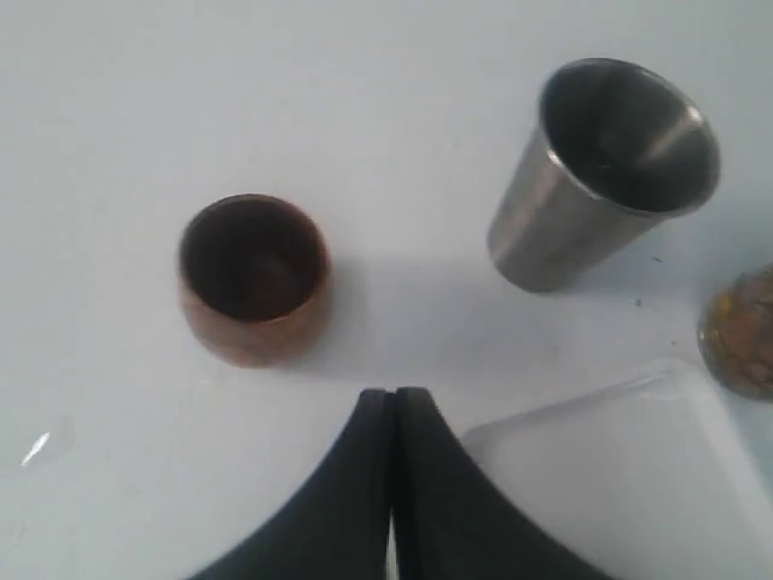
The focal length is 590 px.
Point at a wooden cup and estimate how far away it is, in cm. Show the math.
Location: (254, 253)
Endpoints: (254, 195), (254, 366)
Size in pixels = 366 - 195 = 171 px
Real size: about 9.0 cm
Distance = focal length * real size / size in pixels = 590 * 9.0 / 171 = 31.1 cm
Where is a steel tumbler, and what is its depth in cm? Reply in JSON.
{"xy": [621, 157], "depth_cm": 33.1}
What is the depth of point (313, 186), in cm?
39.2
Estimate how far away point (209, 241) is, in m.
0.290
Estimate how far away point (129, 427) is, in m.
0.312
